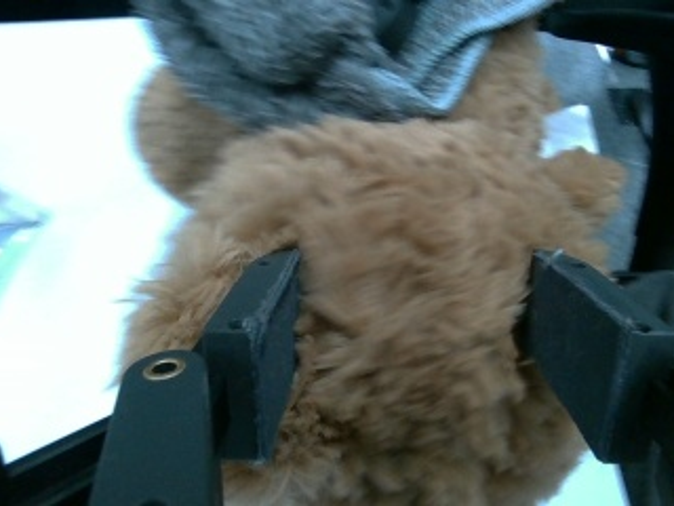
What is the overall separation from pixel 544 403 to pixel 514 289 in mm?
25

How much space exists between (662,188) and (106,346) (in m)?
0.45

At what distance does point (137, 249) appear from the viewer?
25.8 cm

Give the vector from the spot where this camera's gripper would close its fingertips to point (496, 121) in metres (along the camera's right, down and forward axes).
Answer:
(0.028, -0.046, 0.018)

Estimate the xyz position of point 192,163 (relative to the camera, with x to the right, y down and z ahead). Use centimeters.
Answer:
(-4.8, -3.0, 15.8)

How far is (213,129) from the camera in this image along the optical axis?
0.501 feet

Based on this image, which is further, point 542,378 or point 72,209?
point 72,209

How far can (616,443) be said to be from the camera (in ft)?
0.23

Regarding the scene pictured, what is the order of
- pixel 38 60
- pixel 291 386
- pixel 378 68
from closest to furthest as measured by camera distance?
pixel 291 386, pixel 378 68, pixel 38 60

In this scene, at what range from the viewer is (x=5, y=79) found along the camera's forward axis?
1.254 ft

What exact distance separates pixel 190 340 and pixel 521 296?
0.218 feet

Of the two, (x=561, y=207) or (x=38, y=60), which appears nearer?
(x=561, y=207)

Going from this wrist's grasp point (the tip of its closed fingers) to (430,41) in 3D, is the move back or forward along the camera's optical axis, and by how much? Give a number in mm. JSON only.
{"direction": "forward", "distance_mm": 24}

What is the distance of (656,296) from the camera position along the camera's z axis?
0.31m

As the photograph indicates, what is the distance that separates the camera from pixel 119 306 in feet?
0.78

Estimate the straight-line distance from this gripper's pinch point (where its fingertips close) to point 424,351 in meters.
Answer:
0.03

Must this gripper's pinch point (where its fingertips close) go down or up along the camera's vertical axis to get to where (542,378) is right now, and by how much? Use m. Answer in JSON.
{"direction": "down", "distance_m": 0.019}

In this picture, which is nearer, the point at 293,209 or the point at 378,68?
the point at 293,209

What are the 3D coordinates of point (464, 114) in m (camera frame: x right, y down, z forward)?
(0.039, -0.042, 0.136)

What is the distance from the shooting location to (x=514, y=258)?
0.312 feet

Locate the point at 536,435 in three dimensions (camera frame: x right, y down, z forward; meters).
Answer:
(0.042, 0.038, 0.092)

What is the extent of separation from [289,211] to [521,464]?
7.2 cm

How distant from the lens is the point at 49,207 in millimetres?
286

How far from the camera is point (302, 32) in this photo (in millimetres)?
122

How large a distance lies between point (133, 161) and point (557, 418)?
11.36 inches

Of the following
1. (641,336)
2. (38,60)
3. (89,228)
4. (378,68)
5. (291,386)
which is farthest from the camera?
(38,60)
